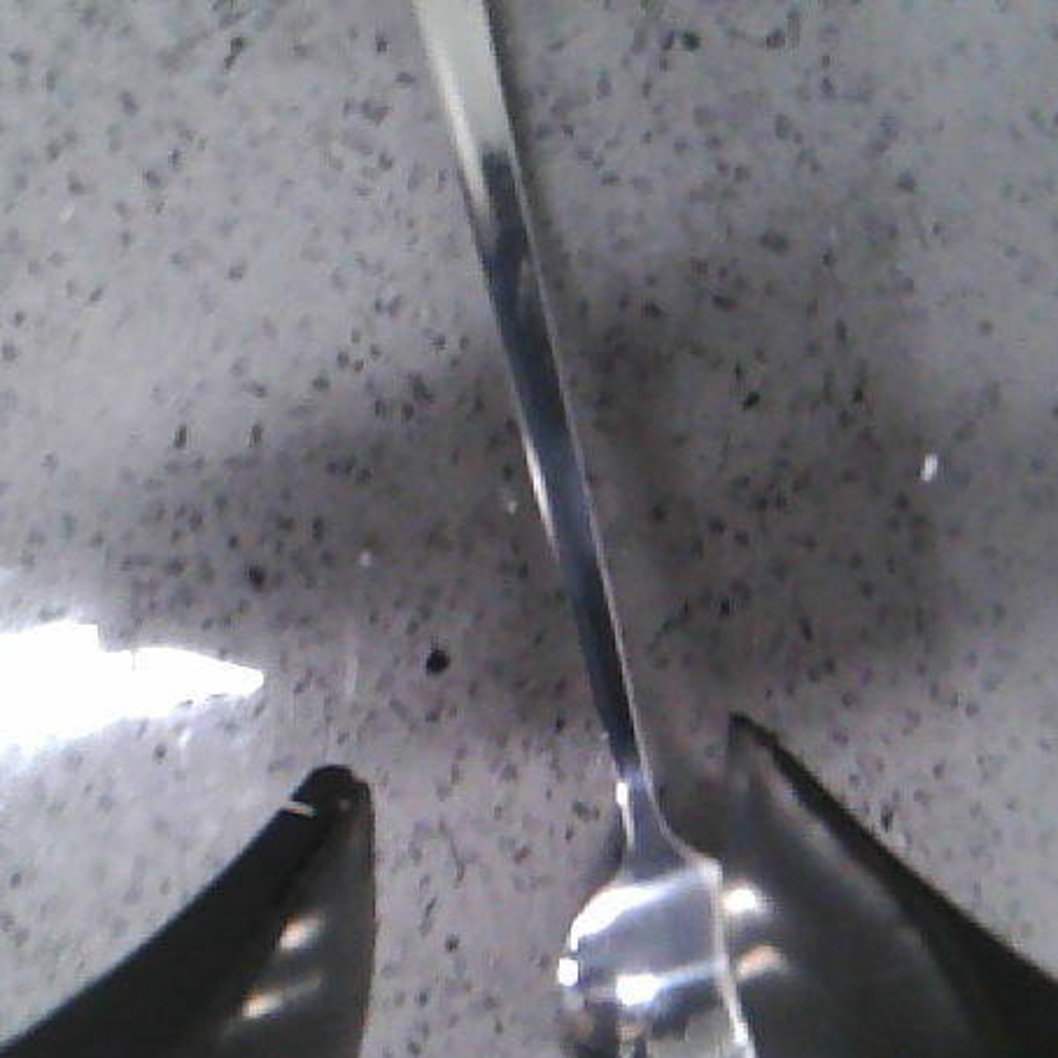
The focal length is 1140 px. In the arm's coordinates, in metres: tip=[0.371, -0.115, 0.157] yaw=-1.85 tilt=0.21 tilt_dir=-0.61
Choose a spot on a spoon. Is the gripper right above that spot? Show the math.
Spoon: pixel (651, 1014)
Spot straight below the gripper: (536, 705)
Gap right in the picture: about 0.017 m
Gap up in the picture: about -0.049 m
Picture right, in the arm's axes = (cos(yaw), sin(yaw)) = (cos(-1.85), sin(-1.85)) = (-0.276, -0.961)
Picture up, in the arm's axes = (-sin(yaw), cos(yaw)) = (0.961, -0.276)
Move = gap right * picture right + gap up * picture up = 0.017 * (-0.276, -0.961) + (-0.049) * (0.961, -0.276) = (-0.052, -0.003) m
Goal = tip + move = (0.371, -0.115) + (-0.052, -0.003) = (0.319, -0.118) m
Distance to move = sqrt((-0.052)^2 + (-0.003)^2) = 0.052 m
Lined up (within 0.02 m)? 0.052 >= 0.02, so no
